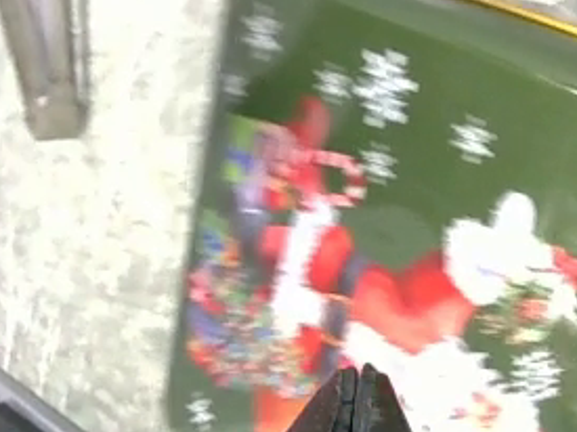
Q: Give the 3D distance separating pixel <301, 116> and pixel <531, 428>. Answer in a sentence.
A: The real-world distance between pixel <301, 116> and pixel <531, 428> is approximately 10.3 centimetres.
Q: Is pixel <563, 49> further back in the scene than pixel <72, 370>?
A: No
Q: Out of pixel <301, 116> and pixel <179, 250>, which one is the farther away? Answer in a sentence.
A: Between pixel <301, 116> and pixel <179, 250>, the one lying at greater depth is pixel <179, 250>.
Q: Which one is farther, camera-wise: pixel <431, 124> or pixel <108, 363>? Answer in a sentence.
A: When pixel <431, 124> and pixel <108, 363> are compared by camera distance, the farther is pixel <108, 363>.
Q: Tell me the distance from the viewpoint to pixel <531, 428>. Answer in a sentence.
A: Along the camera's viewing axis, pixel <531, 428> is 16.8 centimetres out.
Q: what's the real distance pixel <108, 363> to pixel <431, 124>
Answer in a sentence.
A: A string stretched from pixel <108, 363> to pixel <431, 124> would measure 32.3 centimetres.
